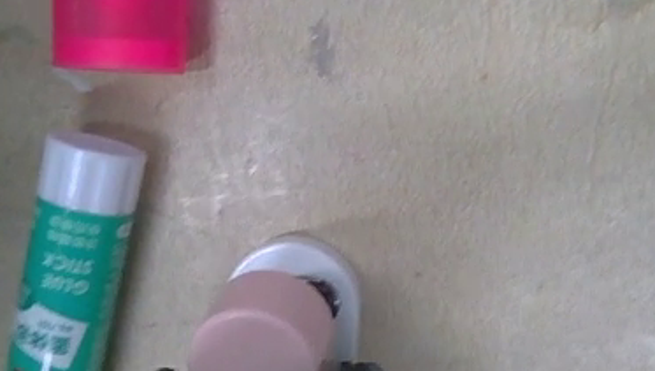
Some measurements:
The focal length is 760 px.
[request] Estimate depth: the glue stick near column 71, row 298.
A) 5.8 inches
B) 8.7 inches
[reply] A) 5.8 inches
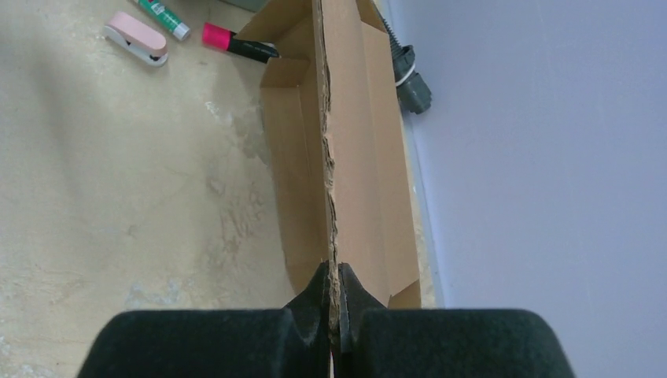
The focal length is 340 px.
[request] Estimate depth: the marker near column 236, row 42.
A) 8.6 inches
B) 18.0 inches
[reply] B) 18.0 inches
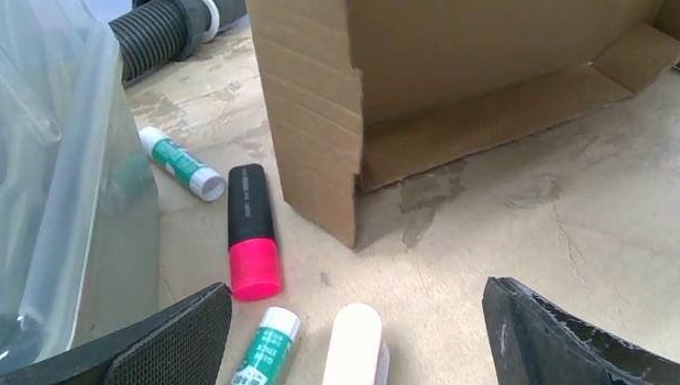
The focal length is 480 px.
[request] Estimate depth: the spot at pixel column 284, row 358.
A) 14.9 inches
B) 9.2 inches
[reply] B) 9.2 inches
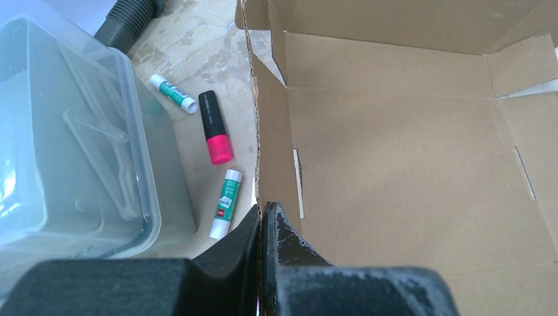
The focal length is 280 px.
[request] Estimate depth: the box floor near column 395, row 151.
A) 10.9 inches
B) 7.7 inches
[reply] A) 10.9 inches
